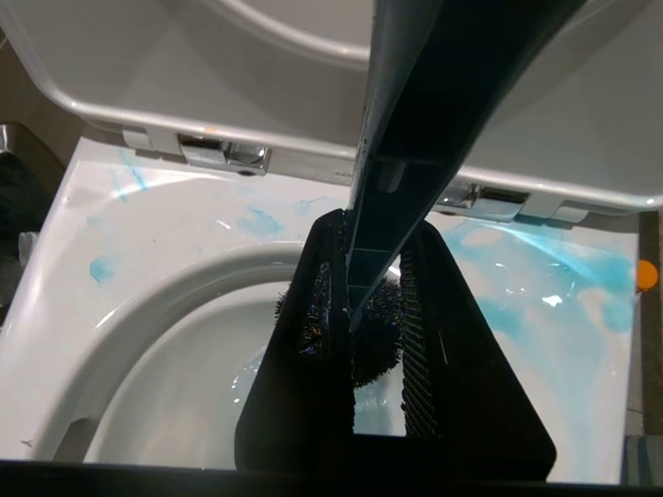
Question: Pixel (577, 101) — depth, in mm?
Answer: 224mm.

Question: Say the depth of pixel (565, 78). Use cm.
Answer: 21.5cm.

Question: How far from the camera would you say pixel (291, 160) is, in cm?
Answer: 30.9cm.

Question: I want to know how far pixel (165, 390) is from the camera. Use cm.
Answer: 36.5cm.

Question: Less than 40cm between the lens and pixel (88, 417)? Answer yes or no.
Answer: Yes.

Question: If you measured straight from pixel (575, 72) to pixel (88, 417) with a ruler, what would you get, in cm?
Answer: 36.1cm.

